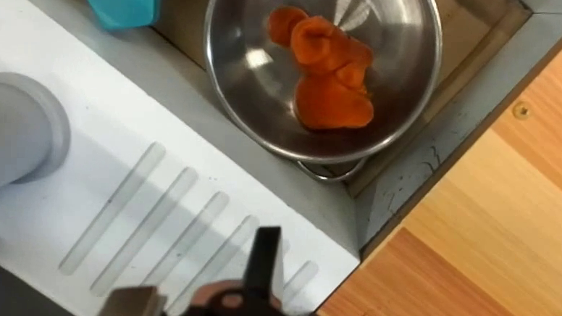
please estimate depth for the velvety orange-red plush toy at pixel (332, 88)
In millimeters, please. Approximately 293 mm
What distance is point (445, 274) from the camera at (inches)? Approximately 9.7 in
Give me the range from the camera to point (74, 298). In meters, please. Approximately 0.272 m
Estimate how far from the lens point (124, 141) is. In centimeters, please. Approximately 25.4 cm
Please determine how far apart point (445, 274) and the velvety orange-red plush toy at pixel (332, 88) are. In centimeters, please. Approximately 11.6 cm
